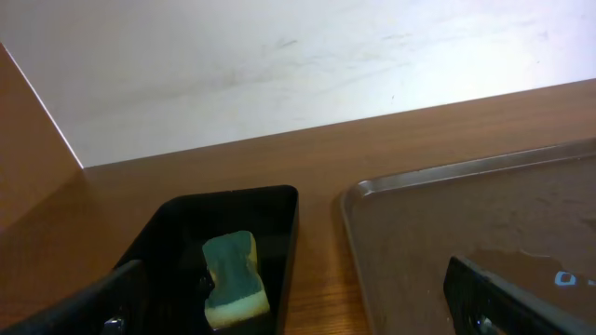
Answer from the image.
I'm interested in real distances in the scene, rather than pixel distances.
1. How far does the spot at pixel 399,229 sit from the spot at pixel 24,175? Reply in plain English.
The spot at pixel 24,175 and the spot at pixel 399,229 sit about 69 cm from each other.
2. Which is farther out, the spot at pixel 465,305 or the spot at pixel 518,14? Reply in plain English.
Between the spot at pixel 465,305 and the spot at pixel 518,14, the greater distance from the camera belongs to the spot at pixel 518,14.
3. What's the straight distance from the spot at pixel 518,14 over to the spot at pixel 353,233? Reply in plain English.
A string stretched from the spot at pixel 518,14 to the spot at pixel 353,233 would measure 49 cm.
